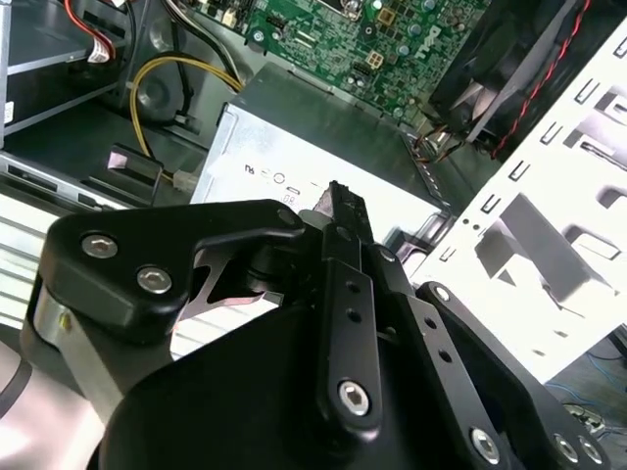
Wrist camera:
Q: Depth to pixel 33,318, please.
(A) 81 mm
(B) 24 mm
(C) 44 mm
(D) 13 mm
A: (A) 81 mm
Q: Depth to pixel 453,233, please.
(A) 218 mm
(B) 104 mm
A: (A) 218 mm
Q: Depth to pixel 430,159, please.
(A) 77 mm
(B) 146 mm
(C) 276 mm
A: (C) 276 mm
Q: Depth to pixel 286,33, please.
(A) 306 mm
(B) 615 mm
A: (A) 306 mm
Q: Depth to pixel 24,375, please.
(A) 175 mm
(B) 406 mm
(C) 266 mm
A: (B) 406 mm
